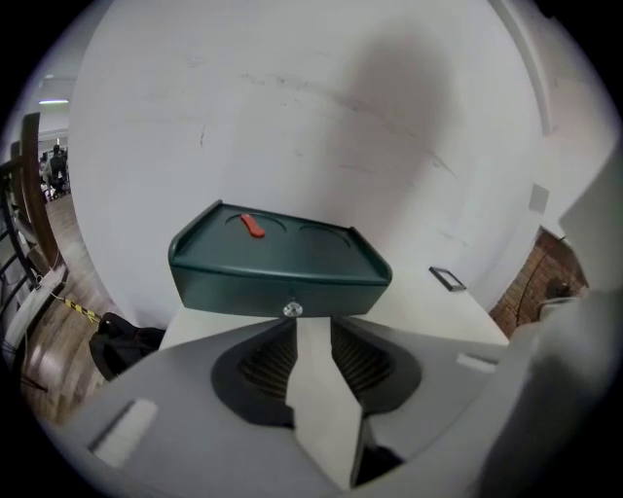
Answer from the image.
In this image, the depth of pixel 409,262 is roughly 38.2 centimetres.
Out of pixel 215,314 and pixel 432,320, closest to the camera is pixel 215,314.
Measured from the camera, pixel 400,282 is 30.8 centimetres away.
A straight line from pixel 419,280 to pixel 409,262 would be 6.1 centimetres long.
